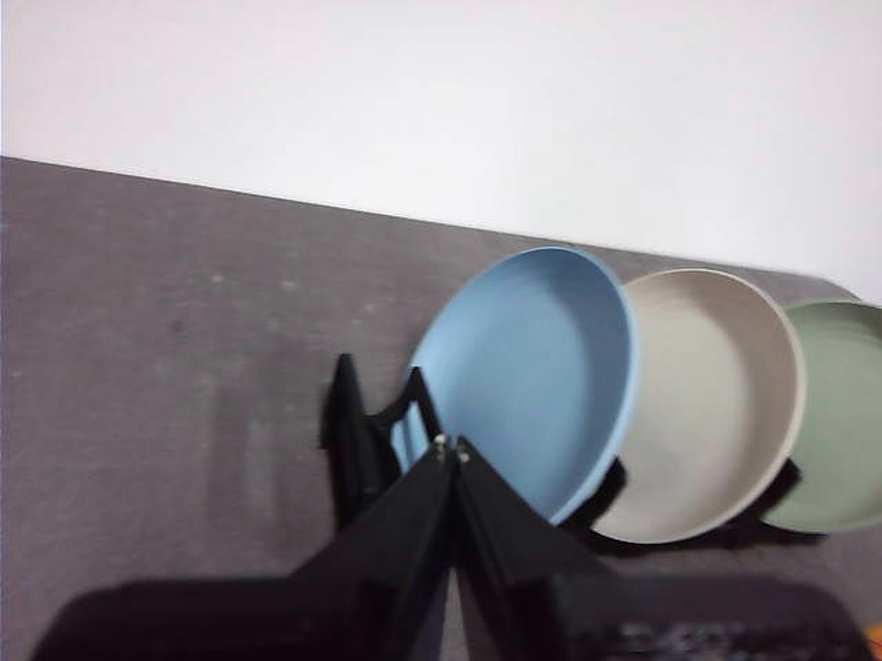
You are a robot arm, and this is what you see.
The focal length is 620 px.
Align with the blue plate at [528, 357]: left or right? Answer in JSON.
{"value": "right"}

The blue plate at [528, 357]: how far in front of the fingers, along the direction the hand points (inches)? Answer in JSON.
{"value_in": 10.7}

